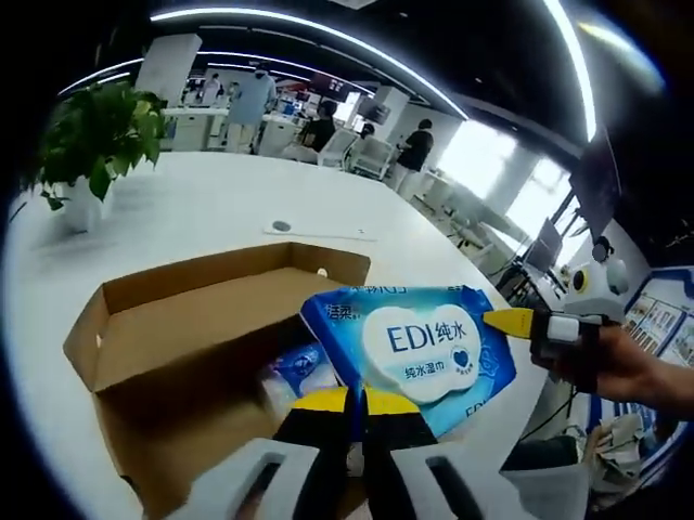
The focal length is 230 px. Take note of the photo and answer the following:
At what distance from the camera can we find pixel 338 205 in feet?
2.177

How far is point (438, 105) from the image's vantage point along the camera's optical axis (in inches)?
151.47

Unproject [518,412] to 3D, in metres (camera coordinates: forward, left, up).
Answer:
(0.318, -0.324, -0.261)

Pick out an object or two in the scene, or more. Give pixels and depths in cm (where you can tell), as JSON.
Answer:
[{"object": "open cardboard shoe box", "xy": [163, 325], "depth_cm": 15.5}, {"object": "potted plant", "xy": [98, 137]}, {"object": "white tabletop", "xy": [217, 217], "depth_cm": 39.3}]

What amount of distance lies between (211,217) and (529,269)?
1110 millimetres

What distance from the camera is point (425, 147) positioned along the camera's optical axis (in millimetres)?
2747

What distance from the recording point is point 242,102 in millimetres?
1586

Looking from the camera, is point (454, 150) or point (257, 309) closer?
point (257, 309)

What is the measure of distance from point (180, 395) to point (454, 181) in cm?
482.1

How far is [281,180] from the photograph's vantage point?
651 millimetres

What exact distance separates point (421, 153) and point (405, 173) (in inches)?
16.56

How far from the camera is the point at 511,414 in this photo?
12.15 inches

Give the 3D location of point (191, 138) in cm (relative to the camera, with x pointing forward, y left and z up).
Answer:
(176.6, 198.5, 172.5)

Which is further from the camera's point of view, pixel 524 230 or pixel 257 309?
pixel 524 230

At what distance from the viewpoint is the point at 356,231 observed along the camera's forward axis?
576 millimetres

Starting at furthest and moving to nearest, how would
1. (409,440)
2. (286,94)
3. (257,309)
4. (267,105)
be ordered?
(286,94) > (267,105) > (257,309) > (409,440)

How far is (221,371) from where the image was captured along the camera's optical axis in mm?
166

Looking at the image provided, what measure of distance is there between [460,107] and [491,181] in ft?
5.559
